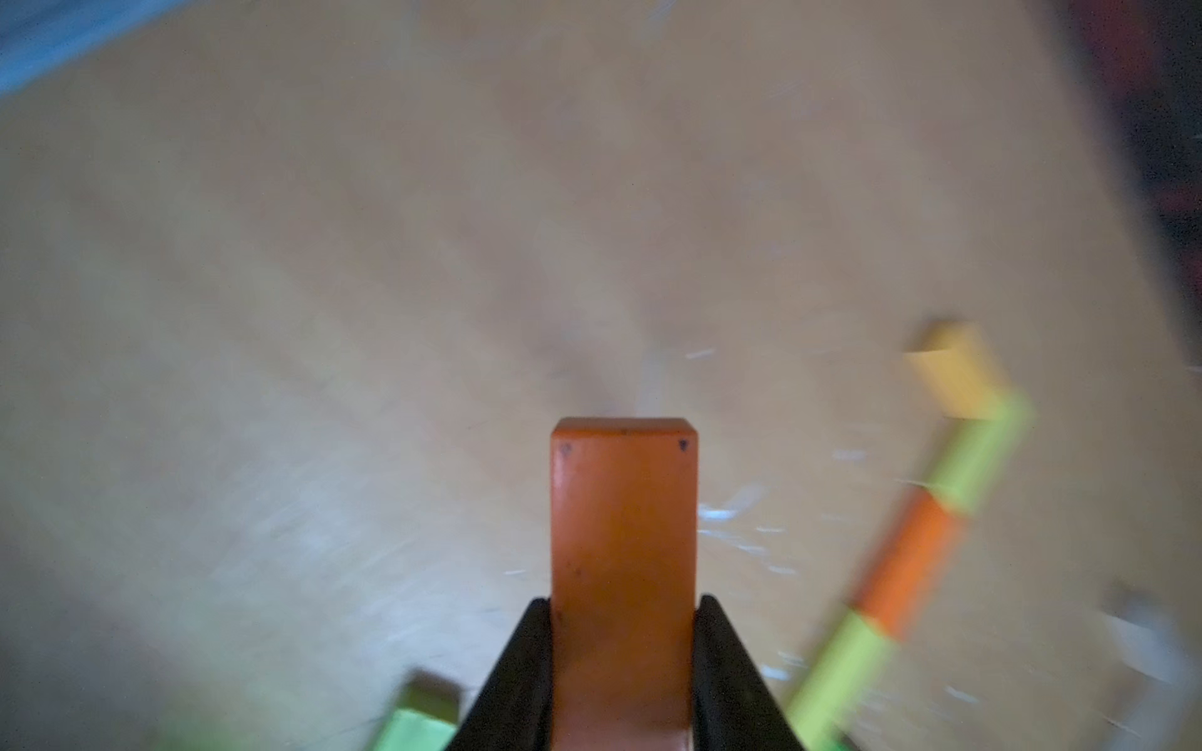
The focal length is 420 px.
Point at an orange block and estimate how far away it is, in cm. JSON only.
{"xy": [623, 465], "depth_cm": 8.0}
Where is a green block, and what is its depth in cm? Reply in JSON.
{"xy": [857, 650], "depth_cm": 26.6}
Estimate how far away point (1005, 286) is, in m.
0.325
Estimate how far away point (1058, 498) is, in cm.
34.4
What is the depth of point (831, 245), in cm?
27.2
